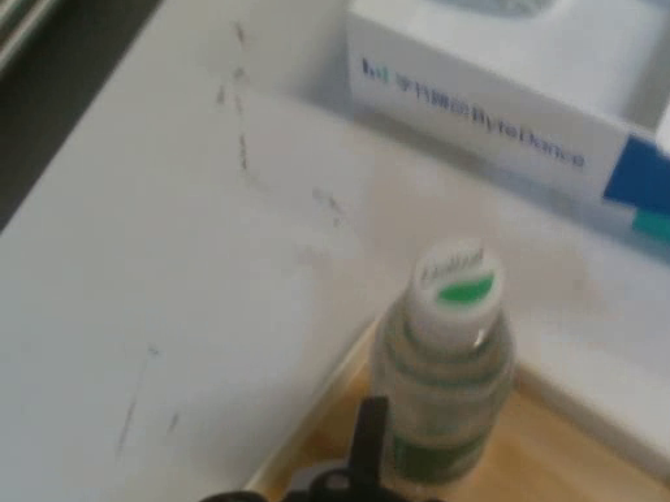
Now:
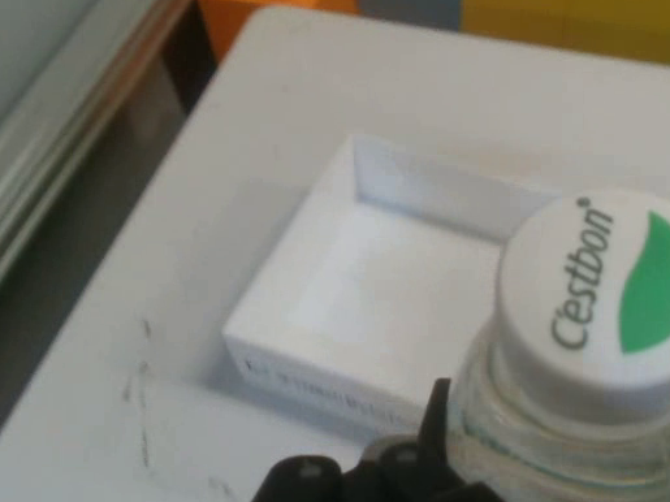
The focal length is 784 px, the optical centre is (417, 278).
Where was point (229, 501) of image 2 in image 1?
[335, 214]
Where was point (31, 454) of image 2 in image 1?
[116, 144]
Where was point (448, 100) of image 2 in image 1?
out of view
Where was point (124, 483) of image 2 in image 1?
[220, 182]
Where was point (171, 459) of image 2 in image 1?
[271, 165]
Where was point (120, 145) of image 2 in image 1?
out of view
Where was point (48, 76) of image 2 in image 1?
out of view
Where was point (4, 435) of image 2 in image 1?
[84, 122]
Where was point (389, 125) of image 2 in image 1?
out of view
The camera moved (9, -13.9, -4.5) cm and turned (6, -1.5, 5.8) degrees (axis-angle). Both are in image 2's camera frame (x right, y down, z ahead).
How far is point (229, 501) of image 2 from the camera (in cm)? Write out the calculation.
Same point in image 1: (335, 214)
Lens distortion: small
Corrected for the turn = (335, 214) rotated by (-6, 1.5, -5.8) degrees = (354, 304)
Parallax in y = 304 − 501 = -197 px
Pixels from centre = 304 − 278 = 26 px
Depth = (focal length × move down − pixels from centre × move ahead) ÷ parallax = (784 × (-13.9) − 26 × (-4.5)) ÷ (-197) = (-10897.6 − (-117)) ÷ (-197) = -10780.6 ÷ (-197) = 54.7 cm
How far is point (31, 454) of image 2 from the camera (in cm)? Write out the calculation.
Same point in image 1: (116, 144)
Lens distortion: small
Corrected for the turn = (116, 144) rotated by (-6, 1.5, -5.8) degrees = (135, 257)
Parallax in y = 257 − 454 = -197 px
Pixels from centre = 257 − 278 = -21 px
Depth = (focal length × move down − pixels from centre × move ahead) ÷ parallax = (784 × (-13.9) − (-21) × (-4.5)) ÷ (-197) = (-10897.6 − 94.5) ÷ (-197) = -10992.1 ÷ (-197) = 55.8 cm
